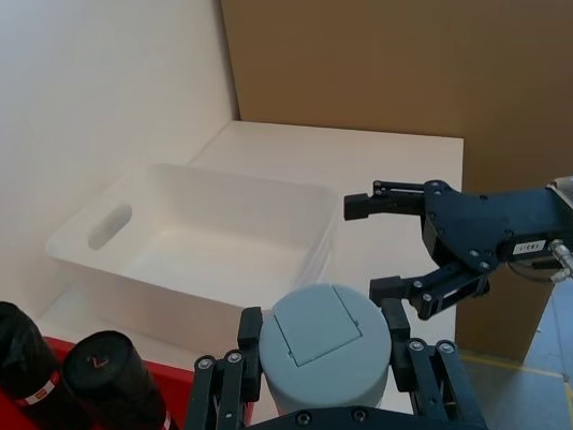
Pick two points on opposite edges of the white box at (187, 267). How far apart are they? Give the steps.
Real span ≈ 22.3 cm
Opposite edges: (176, 344), (202, 170)
Span in pixels = √((202 − 176)² + (344 − 170)²) = 176 px
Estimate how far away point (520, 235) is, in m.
0.266
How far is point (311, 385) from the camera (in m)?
0.155
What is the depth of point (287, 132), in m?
0.865
